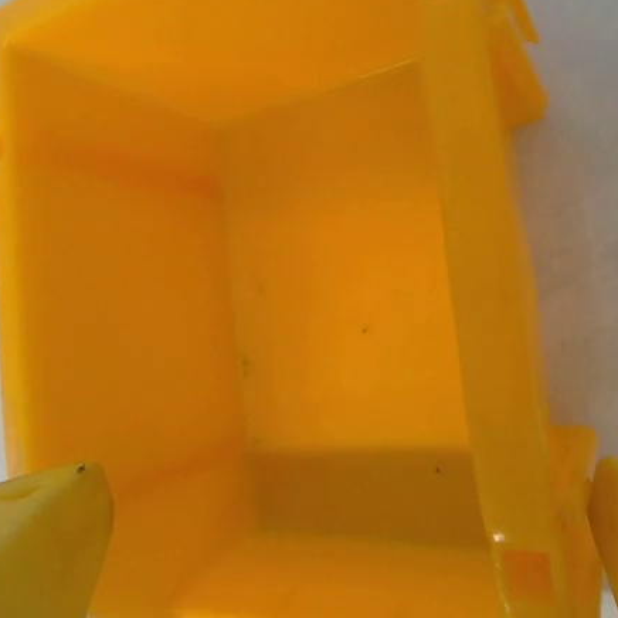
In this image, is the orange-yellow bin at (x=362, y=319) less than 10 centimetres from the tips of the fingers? yes
